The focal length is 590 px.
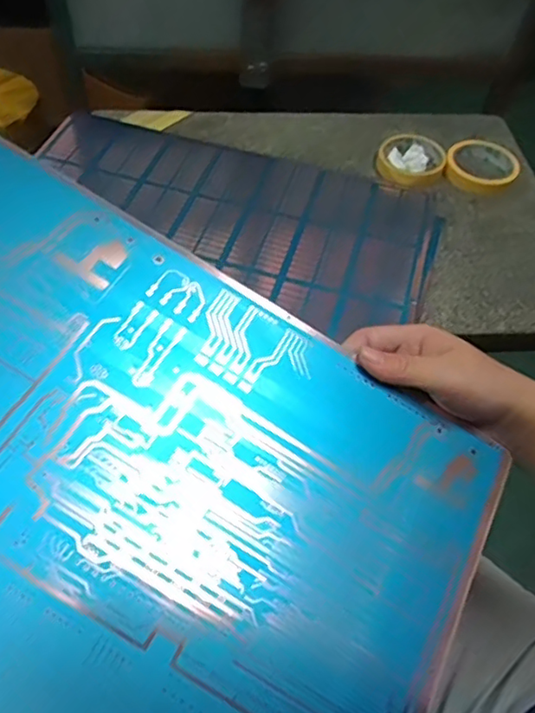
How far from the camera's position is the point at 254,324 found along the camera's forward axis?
360 millimetres

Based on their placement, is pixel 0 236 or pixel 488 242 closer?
pixel 0 236

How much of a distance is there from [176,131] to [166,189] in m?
0.130

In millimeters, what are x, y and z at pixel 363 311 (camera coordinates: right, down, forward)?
(103, -49, 640)

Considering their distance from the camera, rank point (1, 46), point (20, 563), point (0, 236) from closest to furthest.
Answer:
point (20, 563), point (0, 236), point (1, 46)

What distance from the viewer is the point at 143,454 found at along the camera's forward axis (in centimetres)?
31.2

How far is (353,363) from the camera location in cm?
36.8

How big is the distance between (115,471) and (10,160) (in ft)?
0.671

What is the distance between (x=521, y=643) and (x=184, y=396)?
0.351 metres

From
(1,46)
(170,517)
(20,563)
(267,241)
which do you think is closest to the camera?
(20,563)

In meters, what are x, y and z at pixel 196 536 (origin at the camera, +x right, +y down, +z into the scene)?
(-0.037, 0.093, 0.303)

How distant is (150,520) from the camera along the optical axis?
11.85 inches

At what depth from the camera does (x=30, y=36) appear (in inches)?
47.53

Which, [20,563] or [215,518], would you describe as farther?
[215,518]

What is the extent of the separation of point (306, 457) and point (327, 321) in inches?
11.97

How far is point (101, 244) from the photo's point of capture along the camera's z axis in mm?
358

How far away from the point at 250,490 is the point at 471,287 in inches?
17.80

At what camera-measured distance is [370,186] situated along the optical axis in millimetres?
754

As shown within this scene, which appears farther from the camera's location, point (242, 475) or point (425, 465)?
point (425, 465)

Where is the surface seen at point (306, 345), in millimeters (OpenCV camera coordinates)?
(24, -7, 365)

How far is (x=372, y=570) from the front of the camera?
0.322m

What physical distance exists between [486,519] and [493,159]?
61.0 centimetres

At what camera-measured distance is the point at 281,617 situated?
0.296 m
